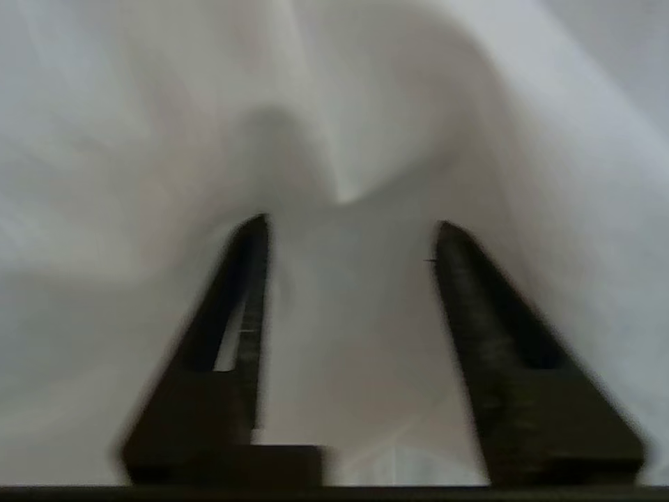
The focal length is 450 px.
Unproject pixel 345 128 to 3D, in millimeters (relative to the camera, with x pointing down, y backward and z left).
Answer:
(-29, -108, -3)

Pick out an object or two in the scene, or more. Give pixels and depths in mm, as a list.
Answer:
- duvet [80, 175]: 111 mm

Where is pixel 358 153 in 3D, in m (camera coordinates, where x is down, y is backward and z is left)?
(-0.023, -0.109, -0.006)

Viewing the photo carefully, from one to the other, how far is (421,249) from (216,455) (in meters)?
0.075

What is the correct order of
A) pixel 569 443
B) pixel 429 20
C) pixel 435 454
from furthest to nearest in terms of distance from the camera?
pixel 435 454
pixel 429 20
pixel 569 443

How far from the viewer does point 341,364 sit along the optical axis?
0.467 feet

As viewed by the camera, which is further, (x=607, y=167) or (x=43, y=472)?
(x=43, y=472)

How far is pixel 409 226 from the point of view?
0.114 meters

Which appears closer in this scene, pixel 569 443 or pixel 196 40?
pixel 569 443

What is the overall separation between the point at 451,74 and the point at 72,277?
109mm

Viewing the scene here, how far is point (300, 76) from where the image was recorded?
0.102 metres

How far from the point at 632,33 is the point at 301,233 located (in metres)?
0.090

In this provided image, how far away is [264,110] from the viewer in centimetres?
10.4

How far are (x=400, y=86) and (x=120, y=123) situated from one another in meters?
0.065

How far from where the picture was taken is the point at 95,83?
105 mm

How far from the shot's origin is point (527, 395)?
7.1 centimetres

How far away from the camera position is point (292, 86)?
4.03 inches

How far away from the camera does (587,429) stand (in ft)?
0.218
